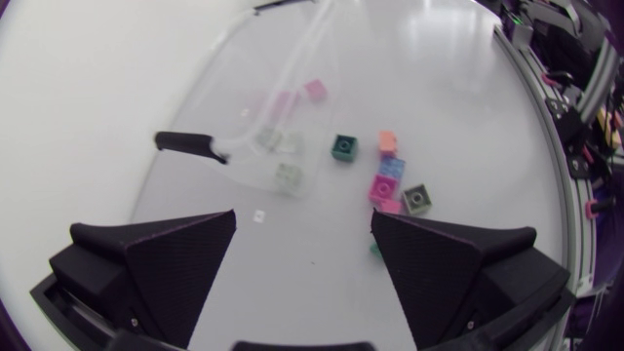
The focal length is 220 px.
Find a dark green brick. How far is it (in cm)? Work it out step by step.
Location: (343, 146)
Edge pixels: (342, 161), (346, 135)
Size in the image = sqrt((346 - 342)^2 + (161 - 135)^2) = 26 px
Actual size: about 4.0 cm
Depth = focal length * actual size / size in the image = 220 * 4.0 / 26 = 33.8 cm
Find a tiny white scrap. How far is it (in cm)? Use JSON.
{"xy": [260, 214], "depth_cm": 32.6}
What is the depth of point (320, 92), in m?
0.408
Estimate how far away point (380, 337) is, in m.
0.189
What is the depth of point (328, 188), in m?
0.312
